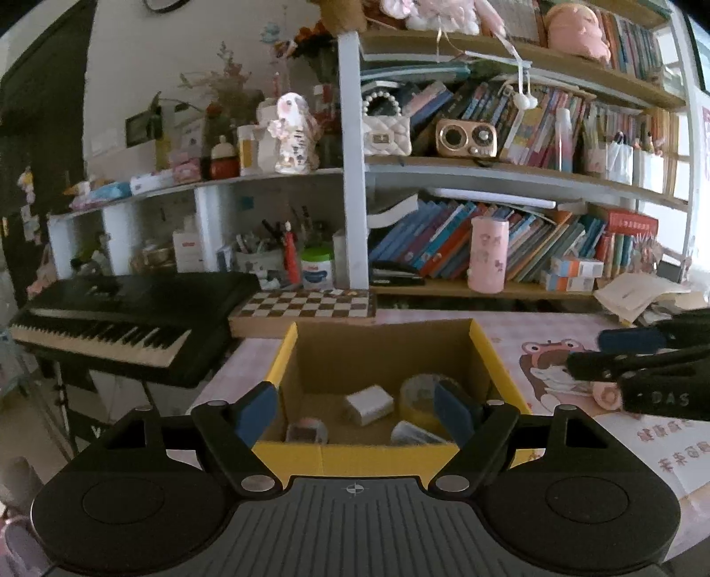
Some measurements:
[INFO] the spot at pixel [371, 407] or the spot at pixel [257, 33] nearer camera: spot at pixel [371, 407]
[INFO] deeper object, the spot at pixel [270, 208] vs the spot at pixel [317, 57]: spot at pixel [270, 208]
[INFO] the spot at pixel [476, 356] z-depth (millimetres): 387
